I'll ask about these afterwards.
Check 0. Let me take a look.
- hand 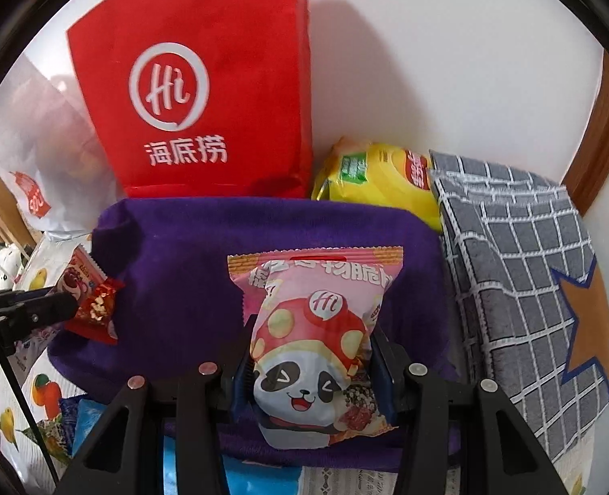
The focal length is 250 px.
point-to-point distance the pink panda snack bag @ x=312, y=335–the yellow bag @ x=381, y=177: 20.1 centimetres
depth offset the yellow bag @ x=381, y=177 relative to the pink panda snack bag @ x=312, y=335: 15.9 centimetres
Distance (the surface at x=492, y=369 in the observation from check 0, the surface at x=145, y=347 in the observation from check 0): 26.6 centimetres
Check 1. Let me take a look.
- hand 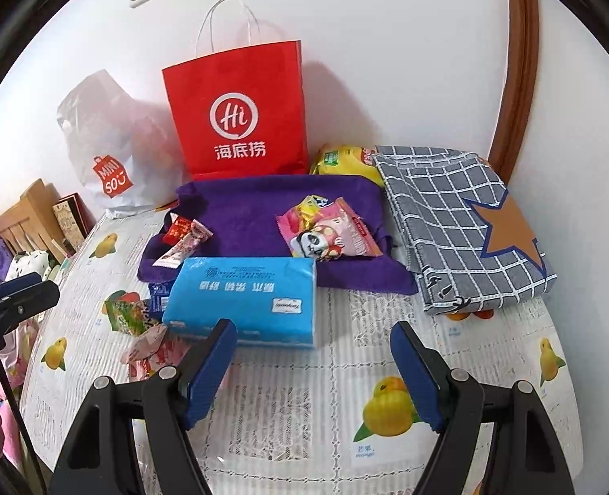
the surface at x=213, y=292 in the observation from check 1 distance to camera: 23.1 centimetres
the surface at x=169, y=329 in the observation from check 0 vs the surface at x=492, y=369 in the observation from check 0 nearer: the surface at x=492, y=369 in the observation from check 0
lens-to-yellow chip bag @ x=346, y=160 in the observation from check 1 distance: 44.2 centimetres
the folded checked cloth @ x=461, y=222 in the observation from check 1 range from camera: 34.0 centimetres
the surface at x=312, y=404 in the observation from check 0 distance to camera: 6.8 centimetres
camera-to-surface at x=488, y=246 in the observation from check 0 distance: 16.3 centimetres
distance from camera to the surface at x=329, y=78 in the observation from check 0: 24.1 centimetres
